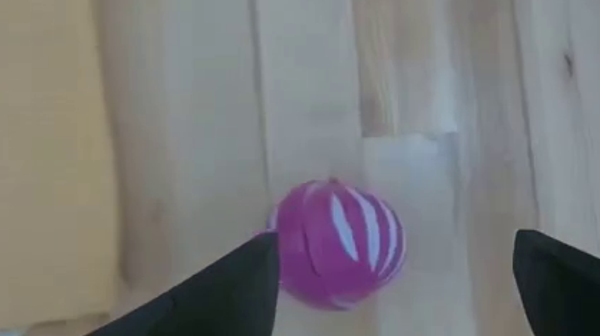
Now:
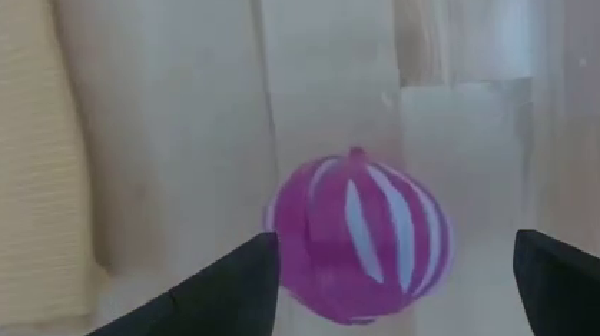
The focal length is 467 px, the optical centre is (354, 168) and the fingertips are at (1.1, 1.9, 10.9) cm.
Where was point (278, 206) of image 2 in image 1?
[279, 212]
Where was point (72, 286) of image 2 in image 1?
[99, 287]
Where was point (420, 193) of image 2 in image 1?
[383, 203]
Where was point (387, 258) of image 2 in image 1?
[363, 252]
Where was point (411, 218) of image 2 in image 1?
[377, 221]
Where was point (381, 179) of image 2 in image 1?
[356, 194]
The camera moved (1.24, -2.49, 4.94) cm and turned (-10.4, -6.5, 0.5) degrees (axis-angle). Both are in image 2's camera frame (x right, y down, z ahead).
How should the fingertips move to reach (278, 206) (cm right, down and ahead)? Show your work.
In image 1: (279, 212)
Lens distortion: small
Without the rotation = (279, 212) rotated by (10.4, 6.5, -0.5) degrees = (333, 127)
Parallax in y = 127 − 206 = -79 px
Pixels from centre = 127 − 168 = -41 px
Depth = (focal length × move down − pixels from centre × move ahead) / parallax = (467 × (-2.49) − (-41) × 4.94) / (-79) = (-1162.83 − (-202.54)) / (-79) = -960.29 / (-79) = 12.2 cm
Right of the camera = (x − centre x) × depth / focal length = (278 − 354) × 12.2 / 467 = -2.0 cm
Down from the camera = (y − centre y) × depth / focal length = (206 − 168) × 12.2 / 467 = 1.0 cm
From the fingertips = (right, down, depth) − fingertips = (-2.0, 1.0, 12.2) − (1.1, 1.9, 10.9) = (-3.1, -0.9, 1.3) cm
If I closed now, would that point be between the fingertips? maybe
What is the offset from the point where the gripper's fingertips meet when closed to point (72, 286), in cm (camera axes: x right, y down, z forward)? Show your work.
In image 1: (99, 287)
Lens distortion: small
Without the rotation = (99, 287) rotated by (10.4, 6.5, -0.5) degrees = (171, 198)
Parallax in x = 171 − 72 = 99 px
Pixels from centre = 171 − 354 = -183 px
Depth = (focal length × move right − pixels from centre × move ahead) / parallax = (467 × 1.24 − (-183) × 4.94) / 99 = (579.08 − (-904.02)) / 99 = 1483.1 / 99 = 15.0 cm
Right of the camera = (x − centre x) × depth / focal length = (72 − 354) × 15.0 / 467 = -9.1 cm
Down from the camera = (y − centre y) × depth / focal length = (286 − 168) × 15.0 / 467 = 3.8 cm
From the fingertips = (right, down, depth) − fingertips = (-9.1, 3.8, 15.0) − (1.1, 1.9, 10.9) = (-10.2, 1.9, 4.1) cm
If I closed now, would that point be between the fingertips? no
